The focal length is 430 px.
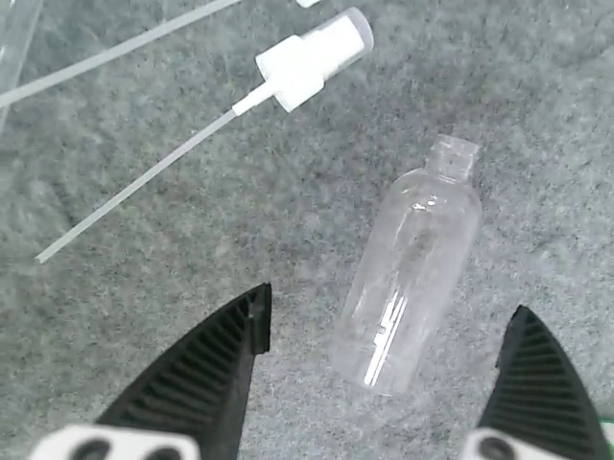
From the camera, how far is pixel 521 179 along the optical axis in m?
0.218

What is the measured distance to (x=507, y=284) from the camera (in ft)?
0.771

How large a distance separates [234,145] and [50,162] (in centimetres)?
7.1

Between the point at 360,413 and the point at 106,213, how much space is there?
0.166 metres

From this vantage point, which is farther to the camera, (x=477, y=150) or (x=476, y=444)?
(x=477, y=150)

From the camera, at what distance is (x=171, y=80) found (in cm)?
16.9

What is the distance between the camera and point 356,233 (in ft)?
0.679

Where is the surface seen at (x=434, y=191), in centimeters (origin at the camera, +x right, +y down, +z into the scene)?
(5.7, -1.9, 20.9)

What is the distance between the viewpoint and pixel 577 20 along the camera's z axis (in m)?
0.199

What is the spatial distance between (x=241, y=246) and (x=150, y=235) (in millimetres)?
39

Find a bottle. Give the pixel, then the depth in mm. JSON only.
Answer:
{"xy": [407, 258], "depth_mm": 217}

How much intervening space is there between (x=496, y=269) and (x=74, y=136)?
208 mm

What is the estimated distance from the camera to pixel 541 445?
0.077 meters

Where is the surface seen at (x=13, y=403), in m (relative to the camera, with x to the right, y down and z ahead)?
(-0.134, 0.077, 0.192)

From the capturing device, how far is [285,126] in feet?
0.604

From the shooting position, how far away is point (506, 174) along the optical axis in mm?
215

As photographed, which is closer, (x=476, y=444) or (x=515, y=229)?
(x=476, y=444)

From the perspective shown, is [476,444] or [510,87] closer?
[476,444]
